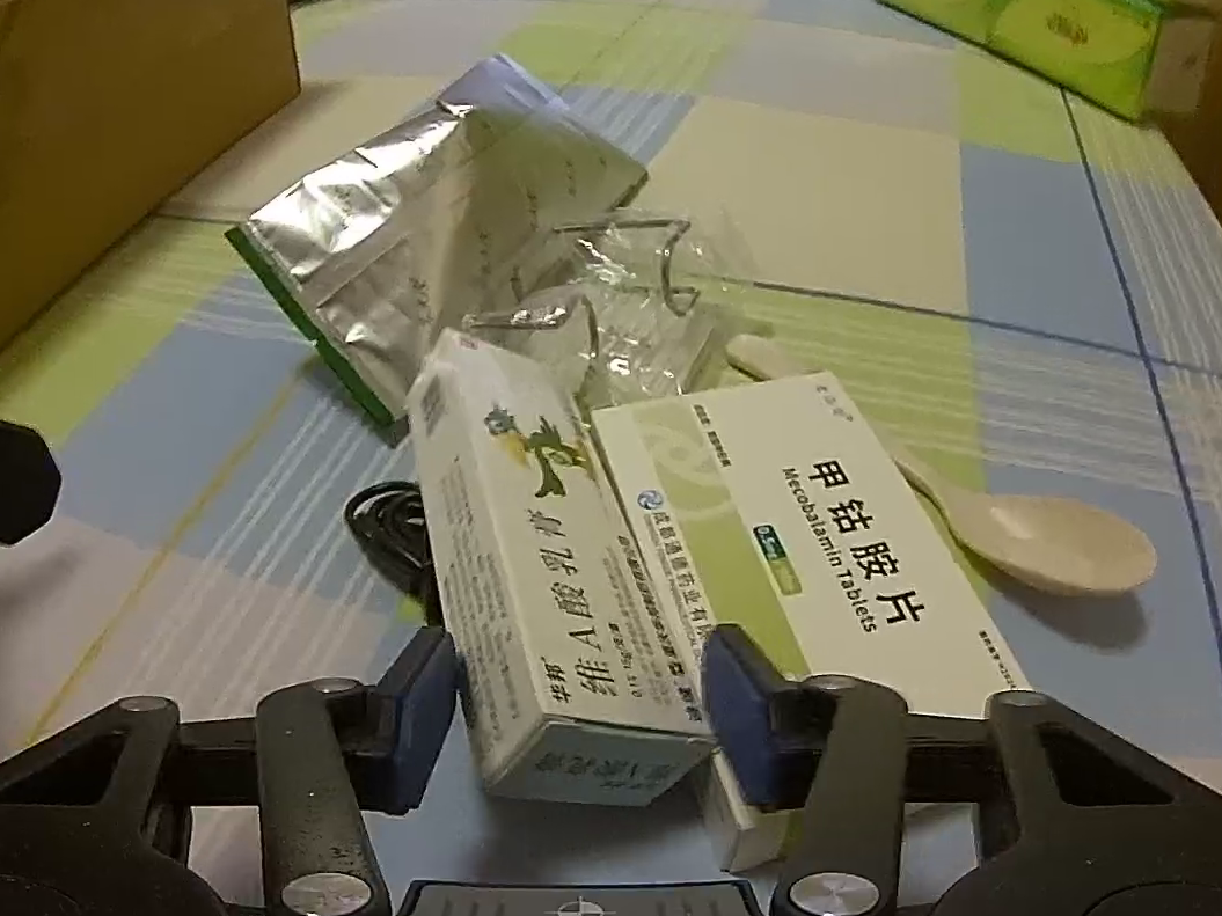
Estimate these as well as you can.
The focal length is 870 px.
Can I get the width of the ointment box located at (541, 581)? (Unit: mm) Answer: 39 millimeters
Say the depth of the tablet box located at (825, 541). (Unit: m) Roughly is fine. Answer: 0.19 meters
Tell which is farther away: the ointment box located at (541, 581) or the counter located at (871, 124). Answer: The counter
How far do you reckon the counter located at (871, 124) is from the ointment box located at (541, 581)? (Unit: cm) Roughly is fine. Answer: 38 centimeters
